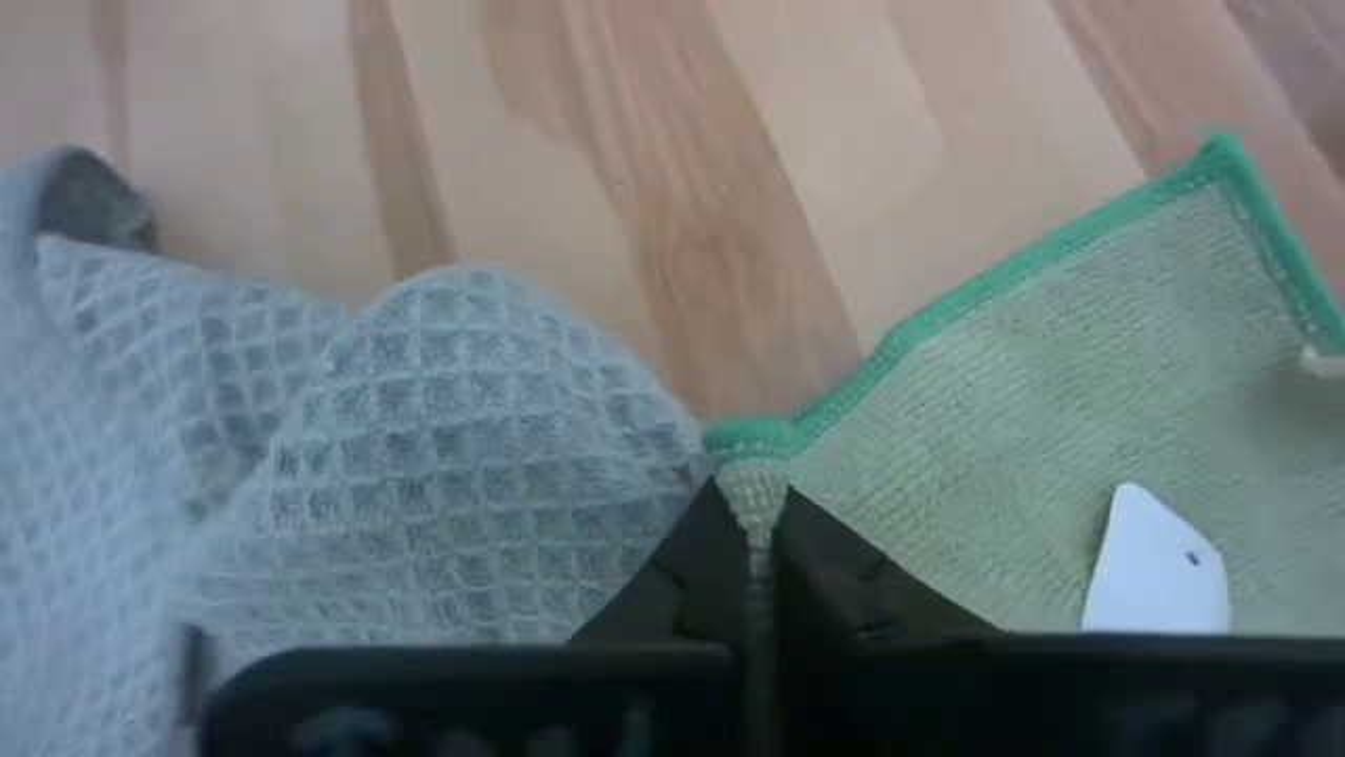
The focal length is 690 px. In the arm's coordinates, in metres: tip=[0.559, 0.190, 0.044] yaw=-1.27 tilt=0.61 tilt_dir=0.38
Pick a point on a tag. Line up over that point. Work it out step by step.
Tag: pixel (1161, 579)
Going straight down, the gripper lands at: (732, 515)
Error right in the image ≈ 0.089 m
Error up in the image ≈ -0.014 m
Image right, in the arm's axes = (cos(yaw), sin(yaw)) = (cos(-1.27), sin(-1.27)) = (0.296, -0.955)
Image up, in the arm's axes = (-sin(yaw), cos(yaw)) = (0.955, 0.296)
Move = error right × image right + error up × image up = 0.089 × (0.296, -0.955) + (-0.014) × (0.955, 0.296) = (0.013, -0.089) m
Goal = tip + move = (0.559, 0.190) + (0.013, -0.089) = (0.572, 0.101) m
Length of the move = √(0.013² + (-0.089)²) = 0.090 m
Already lined up (within 0.02 m)? 0.090 ≥ 0.02, so no
